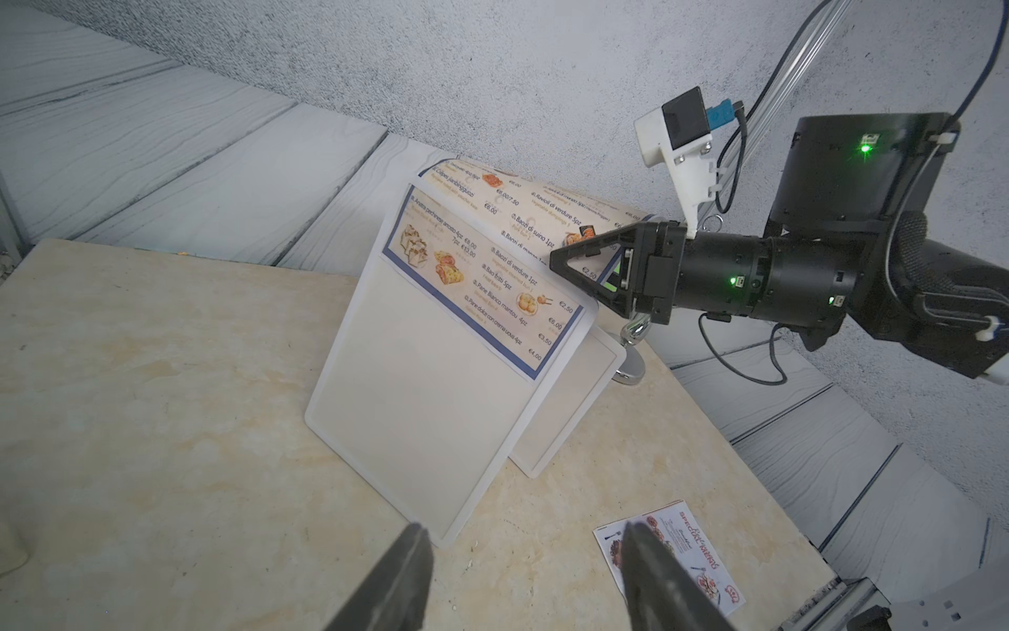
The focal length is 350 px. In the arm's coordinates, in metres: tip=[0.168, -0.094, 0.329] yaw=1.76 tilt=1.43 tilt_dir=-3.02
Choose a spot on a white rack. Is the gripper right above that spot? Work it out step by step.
White rack: at (414, 393)
Where the gripper would land: below the picture
Offset right in the picture ≈ -0.033 m
Offset up in the picture ≈ 0.212 m
Picture right, in the arm's axes = (cos(yaw), sin(yaw)) = (cos(1.76), sin(1.76)) = (-0.188, 0.982)
Picture up, in the arm's axes = (-sin(yaw), cos(yaw)) = (-0.982, -0.188)
Move = offset right × picture right + offset up × picture up = -0.033 × (-0.188, 0.982) + 0.212 × (-0.982, -0.188) = (-0.202, -0.072) m
Goal = tip + move = (0.168, -0.094) + (-0.202, -0.072) = (-0.034, -0.166) m
Length of the move = √((-0.202)² + (-0.072)²) = 0.214 m
Lined up (within 0.02 m)? 0.214 ≥ 0.02, so no
